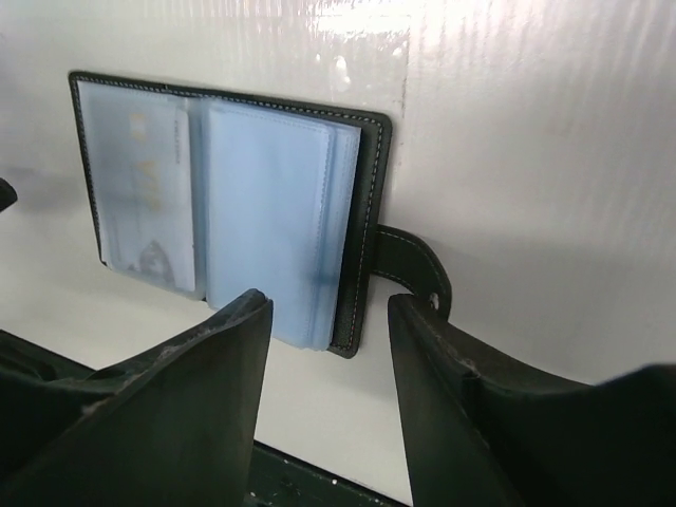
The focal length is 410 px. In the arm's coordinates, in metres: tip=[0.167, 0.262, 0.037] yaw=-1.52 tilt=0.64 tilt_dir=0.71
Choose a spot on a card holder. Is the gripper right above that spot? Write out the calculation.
Card holder: at (270, 210)
Where the gripper would land: (356, 281)
Offset right in the image ≈ -0.038 m
Offset up in the image ≈ 0.026 m
Image right, in the arm's axes = (cos(yaw), sin(yaw)) = (cos(-1.52), sin(-1.52)) = (0.051, -0.999)
Image up, in the arm's axes = (-sin(yaw), cos(yaw)) = (0.999, 0.051)
Move = offset right · image right + offset up · image up = -0.038 · (0.051, -0.999) + 0.026 · (0.999, 0.051) = (0.024, 0.039) m
Goal = tip + move = (0.167, 0.262) + (0.024, 0.039) = (0.191, 0.301) m
Length of the move = √(0.024² + 0.039²) = 0.046 m
Lined up (within 0.02 m)? 0.046 ≥ 0.02, so no
